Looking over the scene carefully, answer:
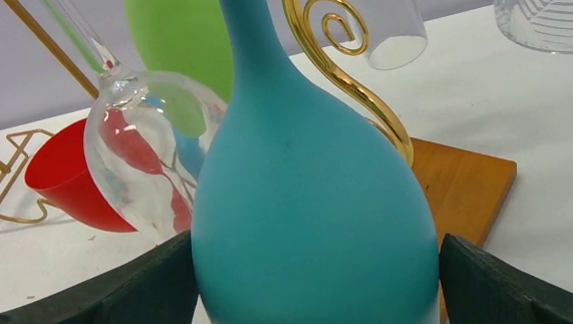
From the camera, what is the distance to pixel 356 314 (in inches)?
4.09

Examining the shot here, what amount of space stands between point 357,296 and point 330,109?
45 millimetres

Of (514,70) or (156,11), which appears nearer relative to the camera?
(156,11)

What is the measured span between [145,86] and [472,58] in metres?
0.436

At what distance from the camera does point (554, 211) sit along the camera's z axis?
346mm

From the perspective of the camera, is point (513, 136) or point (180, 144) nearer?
point (180, 144)

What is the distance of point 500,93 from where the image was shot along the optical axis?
45.4 centimetres

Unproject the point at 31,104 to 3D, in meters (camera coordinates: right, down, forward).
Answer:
(-0.446, -0.099, 0.818)

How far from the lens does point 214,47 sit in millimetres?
248

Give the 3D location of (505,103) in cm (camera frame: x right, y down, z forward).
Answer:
(23.1, -6.2, 44.3)

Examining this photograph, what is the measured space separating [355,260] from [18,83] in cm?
83.6

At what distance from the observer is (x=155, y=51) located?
253 millimetres

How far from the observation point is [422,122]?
47.0 centimetres

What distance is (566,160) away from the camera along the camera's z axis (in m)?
0.372

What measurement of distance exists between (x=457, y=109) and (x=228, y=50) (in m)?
0.304

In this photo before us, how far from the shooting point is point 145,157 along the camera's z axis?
0.184 m

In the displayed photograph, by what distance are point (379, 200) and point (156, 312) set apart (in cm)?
6.3

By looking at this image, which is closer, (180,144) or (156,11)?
(180,144)

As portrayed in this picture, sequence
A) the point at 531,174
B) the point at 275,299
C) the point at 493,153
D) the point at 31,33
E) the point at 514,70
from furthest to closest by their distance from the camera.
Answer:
the point at 31,33, the point at 514,70, the point at 493,153, the point at 531,174, the point at 275,299

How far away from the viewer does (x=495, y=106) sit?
446mm

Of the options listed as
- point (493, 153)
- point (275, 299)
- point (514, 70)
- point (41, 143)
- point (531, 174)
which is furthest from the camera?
point (41, 143)

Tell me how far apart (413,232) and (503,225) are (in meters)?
0.293

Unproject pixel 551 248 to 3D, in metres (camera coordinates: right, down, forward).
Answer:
(0.214, 0.069, 0.328)
